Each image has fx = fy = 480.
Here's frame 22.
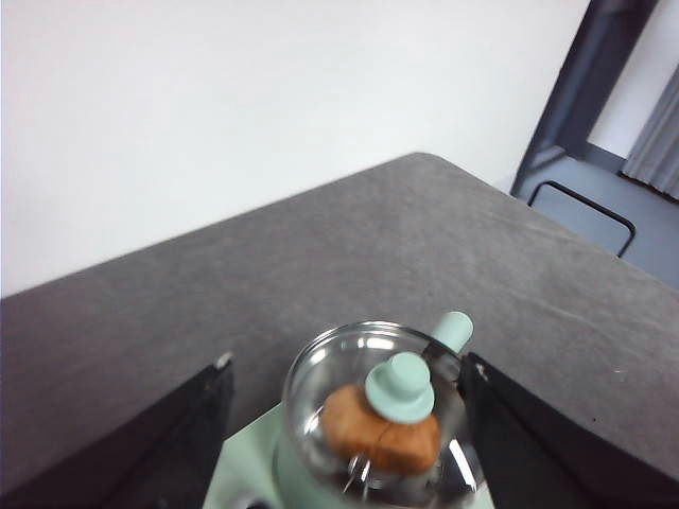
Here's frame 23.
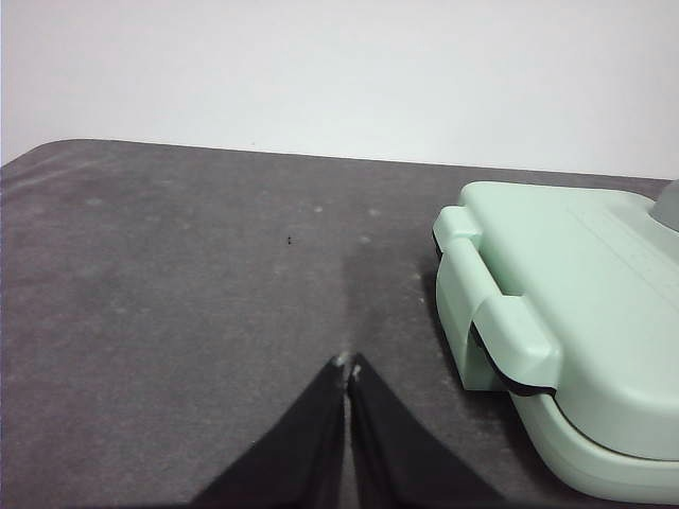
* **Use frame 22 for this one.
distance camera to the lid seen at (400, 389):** 321 mm
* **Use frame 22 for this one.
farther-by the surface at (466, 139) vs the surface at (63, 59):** 700 mm
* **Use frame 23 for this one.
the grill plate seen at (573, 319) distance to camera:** 234 mm
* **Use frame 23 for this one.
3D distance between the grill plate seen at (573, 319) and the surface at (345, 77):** 524 mm
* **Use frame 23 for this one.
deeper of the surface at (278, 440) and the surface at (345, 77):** the surface at (345, 77)
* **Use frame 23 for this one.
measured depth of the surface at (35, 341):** 313 mm
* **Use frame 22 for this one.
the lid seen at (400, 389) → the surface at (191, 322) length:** 316 mm
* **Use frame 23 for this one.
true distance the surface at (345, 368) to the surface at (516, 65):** 672 mm
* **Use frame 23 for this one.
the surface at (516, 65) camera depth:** 670 mm
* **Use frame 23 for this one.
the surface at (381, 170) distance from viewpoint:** 674 mm
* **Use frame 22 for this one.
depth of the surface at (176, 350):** 520 mm
